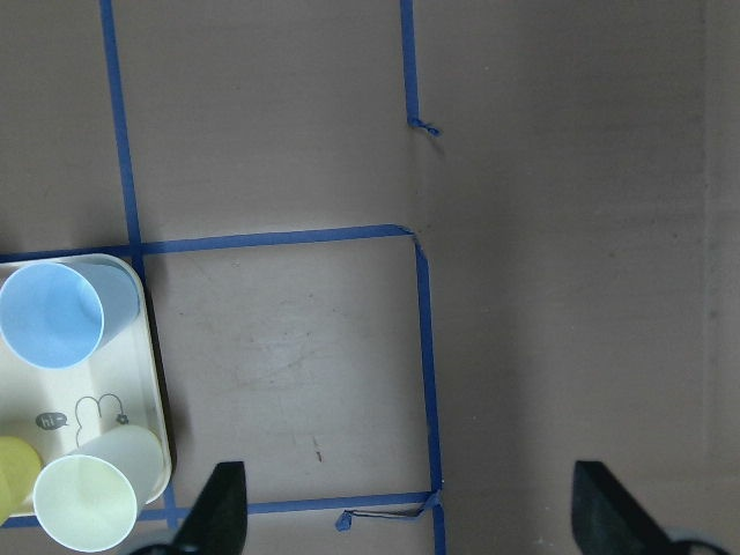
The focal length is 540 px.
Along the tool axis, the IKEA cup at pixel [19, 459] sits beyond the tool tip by 27.2 centimeters.
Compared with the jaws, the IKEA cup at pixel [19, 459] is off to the left.
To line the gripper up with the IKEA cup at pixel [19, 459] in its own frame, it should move 31.1 centimeters left and 12.5 centimeters down.
